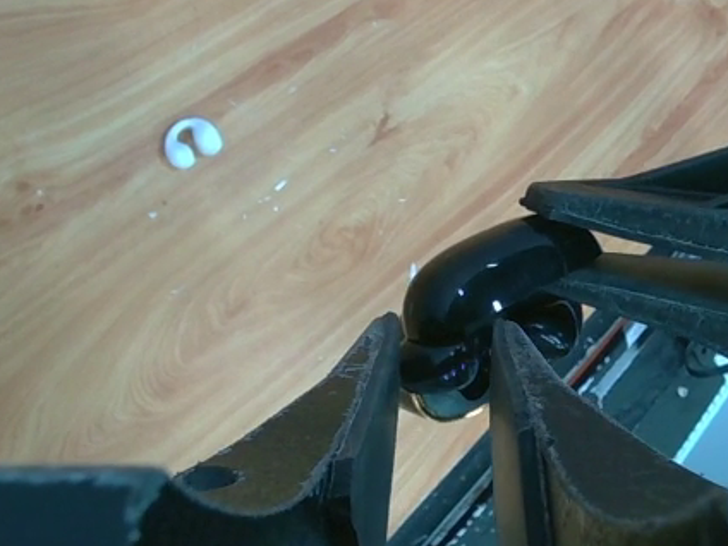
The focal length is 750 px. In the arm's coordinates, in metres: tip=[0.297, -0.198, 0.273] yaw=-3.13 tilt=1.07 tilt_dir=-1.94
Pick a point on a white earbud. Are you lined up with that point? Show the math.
White earbud: at (203, 131)
Spot straight below the gripper: (432, 331)
Offset right in the image ≈ 0.022 m (measured parallel to the ground, though from here the point appears left of the landing spot)
Offset up in the image ≈ 0.087 m
Image right, in the arm's axes = (cos(yaw), sin(yaw)) = (cos(-3.13), sin(-3.13)) = (-1.000, -0.012)
Image up, in the arm's axes = (-sin(yaw), cos(yaw)) = (0.012, -1.000)
Move = offset right × image right + offset up × image up = 0.022 × (-1.000, -0.012) + 0.087 × (0.012, -1.000) = (-0.021, -0.087) m
Target = tip + move = (0.297, -0.198) + (-0.021, -0.087) = (0.276, -0.285) m
Length of the move = √((-0.021)² + (-0.087)²) = 0.089 m
Lined up (within 0.02 m)? 0.089 ≥ 0.02, so no
